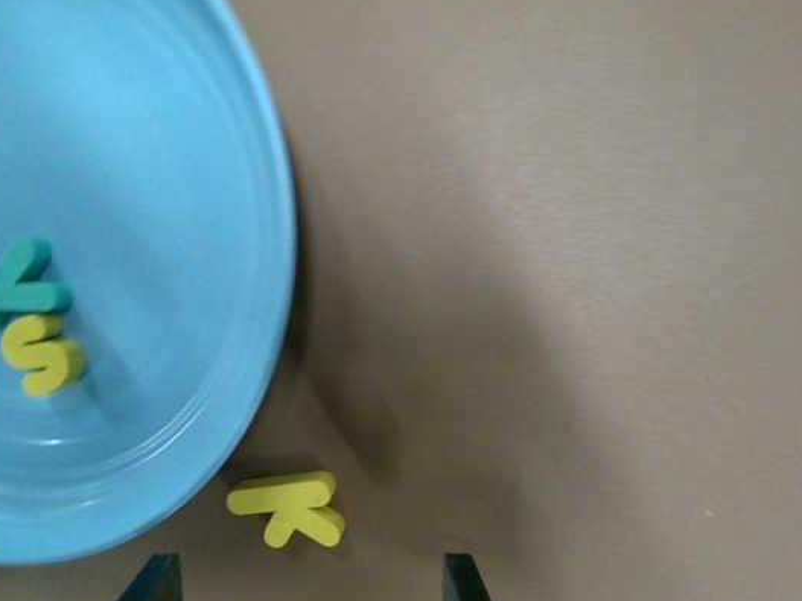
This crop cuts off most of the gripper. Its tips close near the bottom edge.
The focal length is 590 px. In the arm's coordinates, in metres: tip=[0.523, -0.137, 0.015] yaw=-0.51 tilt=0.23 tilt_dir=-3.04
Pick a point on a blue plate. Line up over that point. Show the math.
Blue plate: pixel (95, 119)
Going straight down, the gripper lands at: (325, 545)
Gap right in the image: about -0.070 m
Gap up in the image: about 0.128 m
Image right, in the arm's axes = (cos(yaw), sin(yaw)) = (cos(-0.51), sin(-0.51)) = (0.873, -0.488)
Image up, in the arm's axes = (-sin(yaw), cos(yaw)) = (0.488, 0.873)
Move = gap right * image right + gap up * image up = -0.070 * (0.873, -0.488) + 0.128 * (0.488, 0.873) = (0.001, 0.146) m
New position = tip + move = (0.523, -0.137) + (0.001, 0.146) = (0.524, 0.009) m
Length of the move = sqrt(0.001^2 + 0.146^2) = 0.146 m
Already lined up (within 0.02 m)? 0.146 >= 0.02, so no
